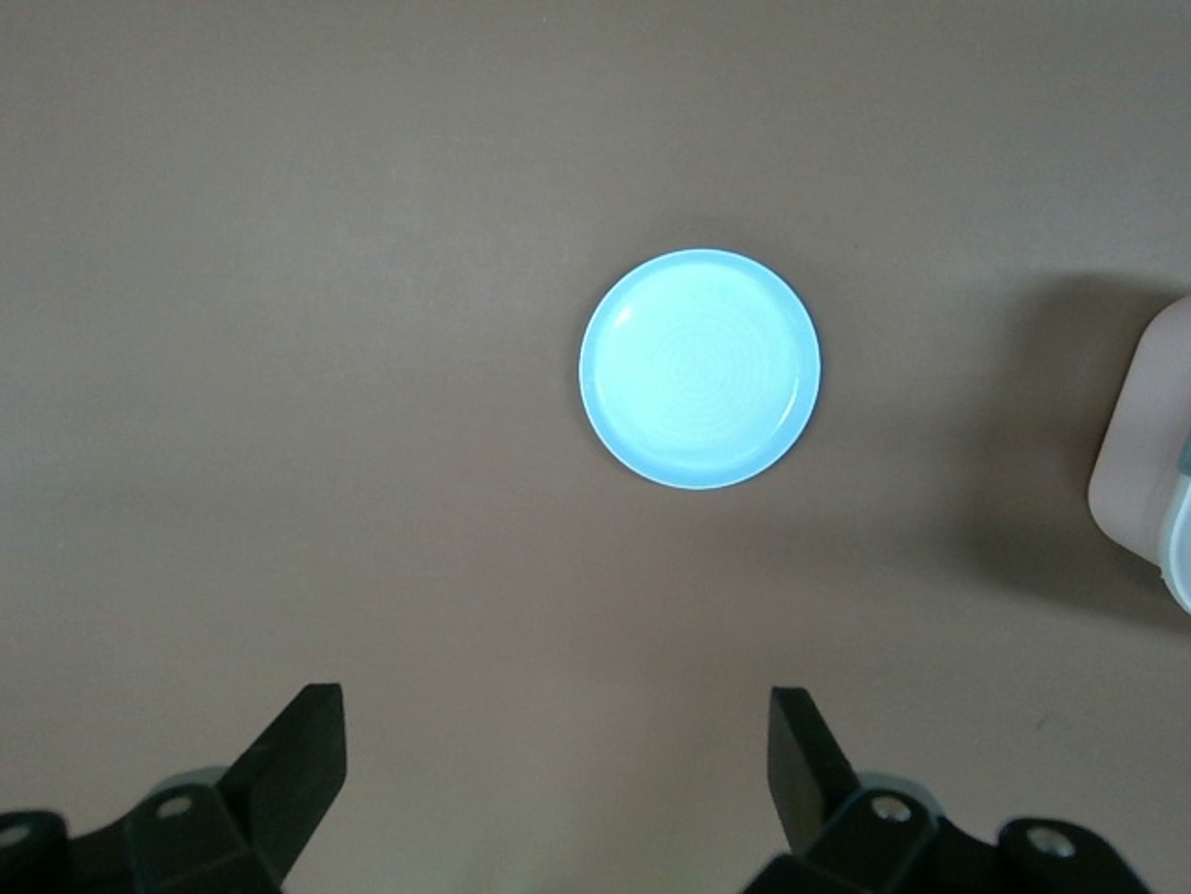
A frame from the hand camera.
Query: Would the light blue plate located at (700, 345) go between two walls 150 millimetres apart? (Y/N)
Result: N.
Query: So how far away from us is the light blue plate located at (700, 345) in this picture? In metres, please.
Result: 0.57 metres.
